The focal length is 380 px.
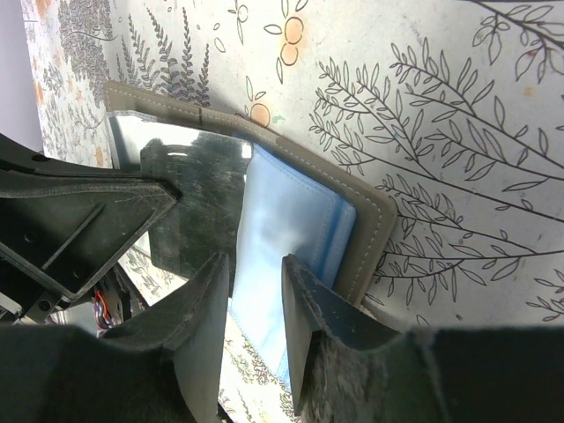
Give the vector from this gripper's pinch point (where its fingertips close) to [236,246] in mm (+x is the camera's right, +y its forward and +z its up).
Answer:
(-11, 27, 4)

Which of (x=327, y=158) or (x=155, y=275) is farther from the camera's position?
(x=155, y=275)

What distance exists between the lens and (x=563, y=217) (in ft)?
0.289

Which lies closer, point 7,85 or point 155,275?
point 155,275

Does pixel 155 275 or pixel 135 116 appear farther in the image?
pixel 155 275

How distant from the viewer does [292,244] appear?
148 millimetres

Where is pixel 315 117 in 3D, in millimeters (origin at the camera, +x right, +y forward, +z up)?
(12, 137, 33)

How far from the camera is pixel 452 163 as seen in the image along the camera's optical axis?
0.341 ft

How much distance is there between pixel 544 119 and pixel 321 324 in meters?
0.066

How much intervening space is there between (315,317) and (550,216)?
0.058 meters

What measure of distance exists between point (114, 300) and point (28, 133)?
37.9 centimetres

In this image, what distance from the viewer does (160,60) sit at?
0.215 meters

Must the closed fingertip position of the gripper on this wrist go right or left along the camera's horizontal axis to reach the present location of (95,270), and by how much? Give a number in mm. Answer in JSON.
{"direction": "left", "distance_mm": 87}

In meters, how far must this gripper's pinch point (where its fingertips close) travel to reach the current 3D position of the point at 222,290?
0.028

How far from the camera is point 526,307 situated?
0.098m

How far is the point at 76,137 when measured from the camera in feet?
1.307

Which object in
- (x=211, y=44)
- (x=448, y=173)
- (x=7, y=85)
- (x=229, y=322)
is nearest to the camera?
(x=448, y=173)

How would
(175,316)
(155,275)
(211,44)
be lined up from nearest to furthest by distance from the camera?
(175,316), (211,44), (155,275)

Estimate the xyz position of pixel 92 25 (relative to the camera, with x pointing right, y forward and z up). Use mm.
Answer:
(-148, 288, 146)

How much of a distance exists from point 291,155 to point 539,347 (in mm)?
119

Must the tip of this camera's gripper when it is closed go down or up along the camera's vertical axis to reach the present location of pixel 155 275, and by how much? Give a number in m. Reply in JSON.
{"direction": "down", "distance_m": 0.031}

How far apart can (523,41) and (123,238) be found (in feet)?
0.574

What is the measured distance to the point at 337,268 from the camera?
0.135 m

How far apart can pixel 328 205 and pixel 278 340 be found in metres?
0.068

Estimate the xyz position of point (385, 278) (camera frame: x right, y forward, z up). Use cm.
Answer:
(3.4, 12.8, -2.2)

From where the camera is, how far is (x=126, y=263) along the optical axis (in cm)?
34.9

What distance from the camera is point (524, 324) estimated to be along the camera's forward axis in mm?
99
